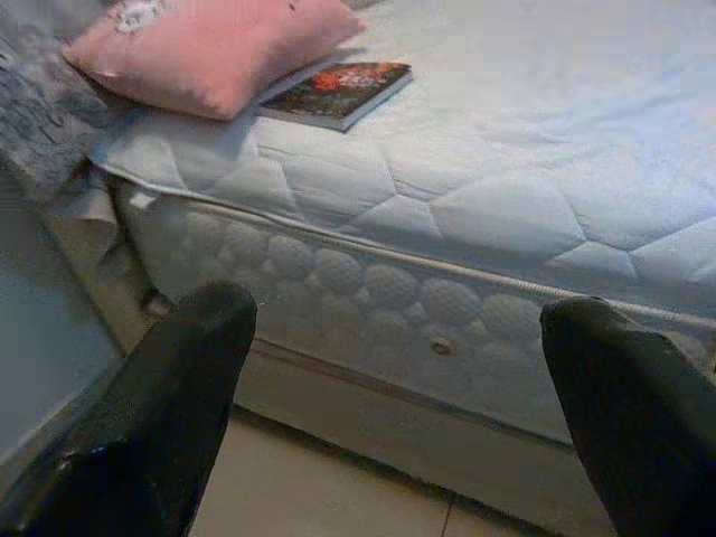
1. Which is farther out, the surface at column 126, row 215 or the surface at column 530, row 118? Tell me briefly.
Looks like the surface at column 126, row 215.
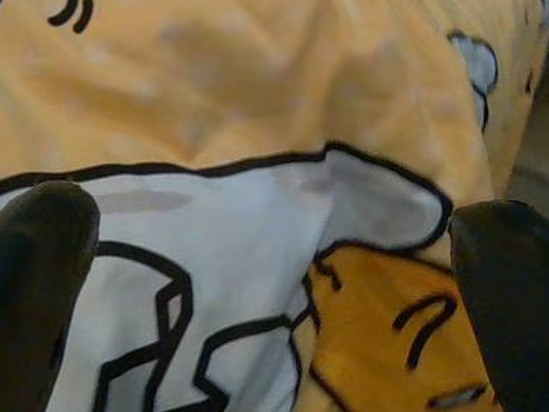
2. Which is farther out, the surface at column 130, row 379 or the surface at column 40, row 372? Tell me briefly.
Looks like the surface at column 130, row 379.
